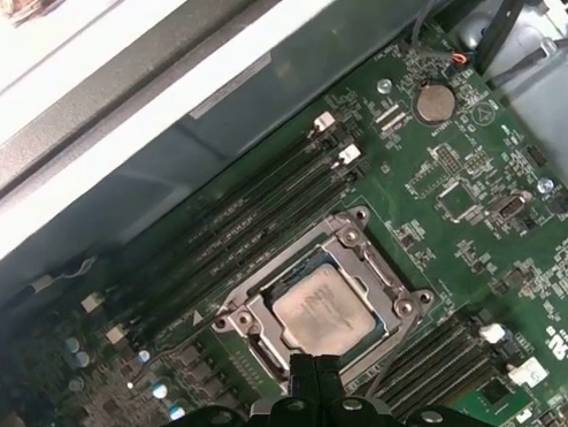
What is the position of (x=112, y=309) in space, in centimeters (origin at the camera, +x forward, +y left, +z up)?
(23.3, 8.7, -4.9)

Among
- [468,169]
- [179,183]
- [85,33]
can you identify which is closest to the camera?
[179,183]

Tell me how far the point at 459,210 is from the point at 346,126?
0.075 metres

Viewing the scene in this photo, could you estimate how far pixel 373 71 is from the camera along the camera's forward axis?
24.2 cm

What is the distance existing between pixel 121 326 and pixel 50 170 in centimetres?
15.3

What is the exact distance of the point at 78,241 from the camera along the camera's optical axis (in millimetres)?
187

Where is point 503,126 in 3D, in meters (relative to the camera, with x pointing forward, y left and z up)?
(0.242, -0.117, 0.047)

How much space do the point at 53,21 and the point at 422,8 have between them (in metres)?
0.211

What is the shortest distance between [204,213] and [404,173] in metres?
0.108

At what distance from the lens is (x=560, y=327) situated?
243 mm

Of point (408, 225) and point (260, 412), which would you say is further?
point (408, 225)

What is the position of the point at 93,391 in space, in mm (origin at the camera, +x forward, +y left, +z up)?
(246, 102, -95)

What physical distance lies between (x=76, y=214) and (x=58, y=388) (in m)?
0.142

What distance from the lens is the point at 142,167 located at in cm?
15.1

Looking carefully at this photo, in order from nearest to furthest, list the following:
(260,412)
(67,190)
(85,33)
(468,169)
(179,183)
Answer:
(67,190) → (260,412) → (179,183) → (468,169) → (85,33)

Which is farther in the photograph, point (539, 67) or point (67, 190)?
point (539, 67)

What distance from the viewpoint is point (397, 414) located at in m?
0.242

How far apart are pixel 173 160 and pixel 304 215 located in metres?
0.093

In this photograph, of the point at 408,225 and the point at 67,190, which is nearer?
the point at 67,190

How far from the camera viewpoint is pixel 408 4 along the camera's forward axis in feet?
0.664

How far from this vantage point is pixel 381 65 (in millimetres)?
242

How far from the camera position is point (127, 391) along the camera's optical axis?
0.245 m

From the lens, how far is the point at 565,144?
254 millimetres
